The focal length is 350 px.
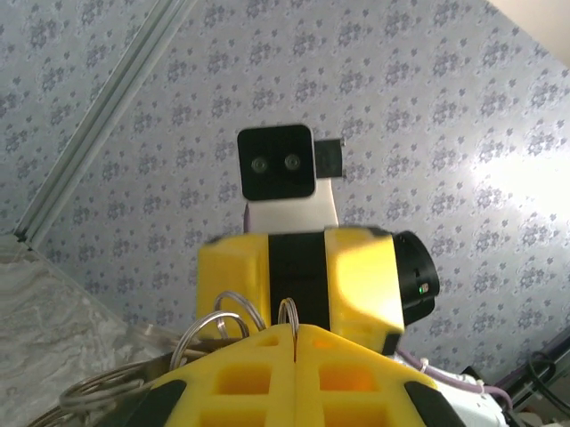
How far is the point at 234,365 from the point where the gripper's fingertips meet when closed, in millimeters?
25

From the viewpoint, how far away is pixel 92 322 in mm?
694

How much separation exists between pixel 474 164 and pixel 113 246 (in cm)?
78.2

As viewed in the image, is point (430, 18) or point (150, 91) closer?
point (430, 18)

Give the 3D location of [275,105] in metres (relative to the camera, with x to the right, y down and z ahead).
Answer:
(-0.027, -0.216, 0.695)

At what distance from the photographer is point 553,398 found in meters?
0.635

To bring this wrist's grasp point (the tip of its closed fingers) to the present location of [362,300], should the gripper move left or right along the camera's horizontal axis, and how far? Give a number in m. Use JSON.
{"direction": "right", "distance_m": 0.022}

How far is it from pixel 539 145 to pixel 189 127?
0.680m

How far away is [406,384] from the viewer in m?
0.062

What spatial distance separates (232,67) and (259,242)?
24.95 inches

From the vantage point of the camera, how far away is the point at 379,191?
0.697 meters

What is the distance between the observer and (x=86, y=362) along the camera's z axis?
2.023ft

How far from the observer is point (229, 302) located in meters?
0.114

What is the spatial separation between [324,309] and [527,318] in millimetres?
719

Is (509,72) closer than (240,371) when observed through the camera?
No

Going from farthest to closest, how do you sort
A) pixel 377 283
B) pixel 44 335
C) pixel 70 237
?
pixel 70 237, pixel 44 335, pixel 377 283

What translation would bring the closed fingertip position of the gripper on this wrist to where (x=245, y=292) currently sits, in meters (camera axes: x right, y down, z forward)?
(-0.015, -0.010, 0.018)

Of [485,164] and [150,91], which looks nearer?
[485,164]

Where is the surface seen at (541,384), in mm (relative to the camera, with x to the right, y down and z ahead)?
(475, 322, 652)

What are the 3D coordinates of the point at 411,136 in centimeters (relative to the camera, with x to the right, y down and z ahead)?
(23.4, -14.9, 67.1)

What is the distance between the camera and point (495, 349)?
2.360ft

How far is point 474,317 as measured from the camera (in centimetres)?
71.4

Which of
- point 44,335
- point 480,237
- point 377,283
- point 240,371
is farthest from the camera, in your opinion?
point 480,237

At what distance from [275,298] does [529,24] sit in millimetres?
723

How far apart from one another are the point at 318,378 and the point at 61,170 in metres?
0.847

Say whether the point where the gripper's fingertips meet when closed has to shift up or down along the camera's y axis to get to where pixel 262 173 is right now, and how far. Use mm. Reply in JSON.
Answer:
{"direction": "up", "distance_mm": 57}

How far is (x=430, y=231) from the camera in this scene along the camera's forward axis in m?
0.697
